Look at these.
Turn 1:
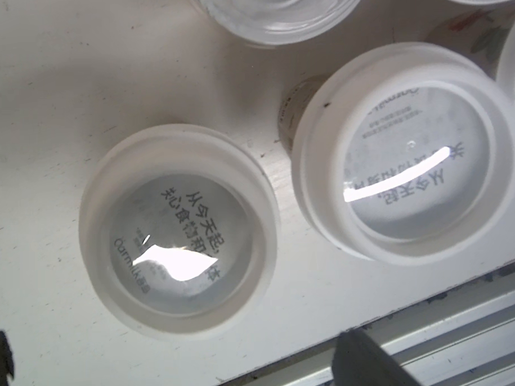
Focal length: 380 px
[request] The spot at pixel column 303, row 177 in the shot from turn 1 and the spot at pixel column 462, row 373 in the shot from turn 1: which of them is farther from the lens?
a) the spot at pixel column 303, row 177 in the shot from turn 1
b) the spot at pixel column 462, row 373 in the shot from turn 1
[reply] b) the spot at pixel column 462, row 373 in the shot from turn 1
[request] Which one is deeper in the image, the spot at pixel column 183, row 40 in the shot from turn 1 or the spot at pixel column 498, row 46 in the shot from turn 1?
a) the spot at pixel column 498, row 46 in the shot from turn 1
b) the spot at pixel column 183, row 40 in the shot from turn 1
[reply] b) the spot at pixel column 183, row 40 in the shot from turn 1
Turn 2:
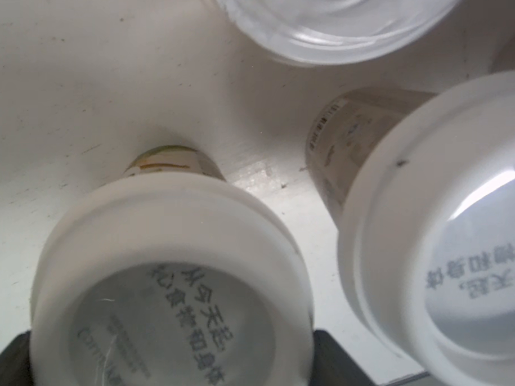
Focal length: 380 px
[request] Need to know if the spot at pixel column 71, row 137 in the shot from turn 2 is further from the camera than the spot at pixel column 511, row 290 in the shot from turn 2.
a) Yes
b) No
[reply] a) Yes
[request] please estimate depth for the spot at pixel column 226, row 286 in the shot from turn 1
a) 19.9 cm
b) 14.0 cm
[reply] b) 14.0 cm
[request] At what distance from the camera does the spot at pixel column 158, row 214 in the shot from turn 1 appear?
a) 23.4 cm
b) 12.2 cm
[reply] b) 12.2 cm
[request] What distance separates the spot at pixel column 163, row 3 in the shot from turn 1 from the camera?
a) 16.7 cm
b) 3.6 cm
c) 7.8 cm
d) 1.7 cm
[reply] a) 16.7 cm
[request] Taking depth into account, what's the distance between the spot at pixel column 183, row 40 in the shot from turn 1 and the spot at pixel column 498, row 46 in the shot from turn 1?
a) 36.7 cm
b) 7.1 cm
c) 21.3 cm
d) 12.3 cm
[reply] d) 12.3 cm
